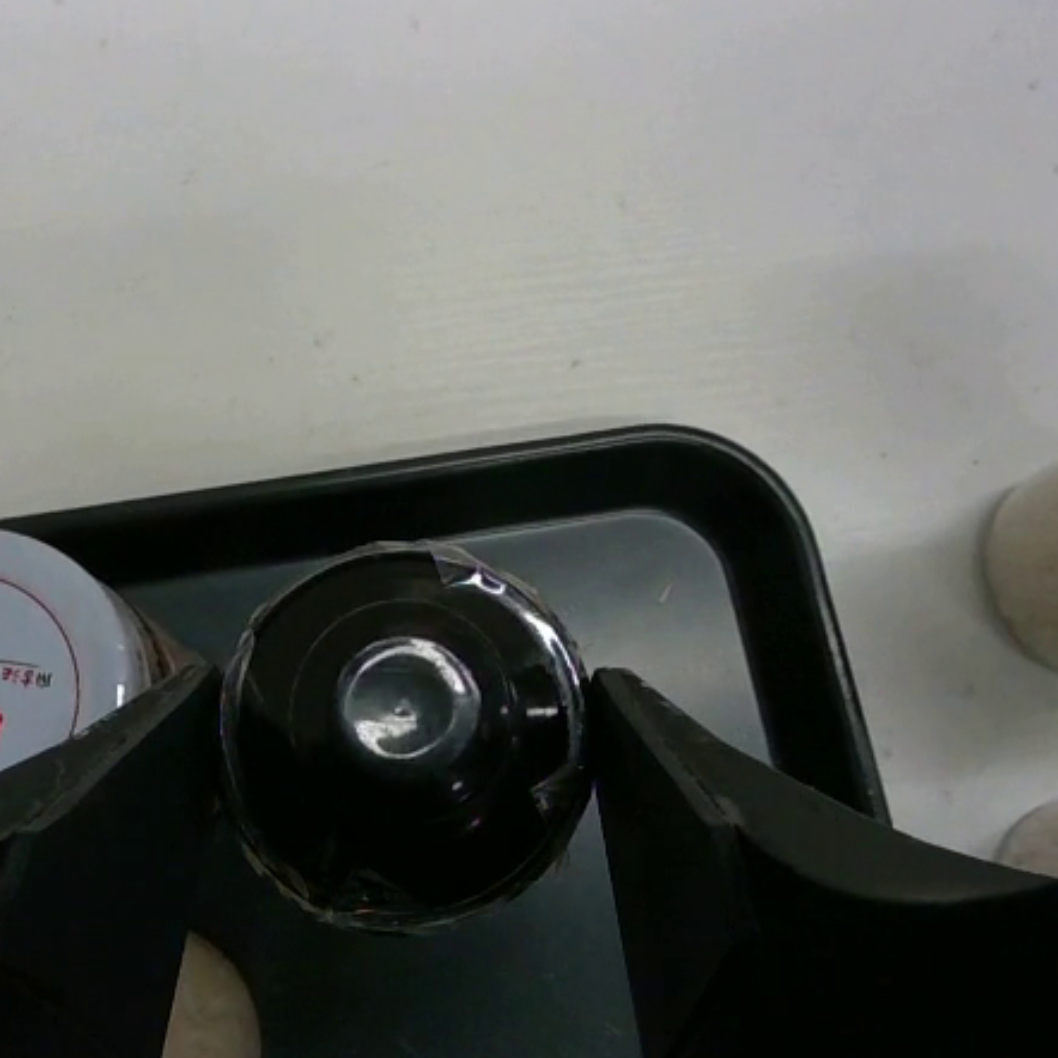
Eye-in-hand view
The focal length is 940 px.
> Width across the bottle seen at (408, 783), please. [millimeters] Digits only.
52
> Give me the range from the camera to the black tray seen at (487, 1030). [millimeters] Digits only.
231
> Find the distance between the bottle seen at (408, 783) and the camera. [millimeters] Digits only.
129
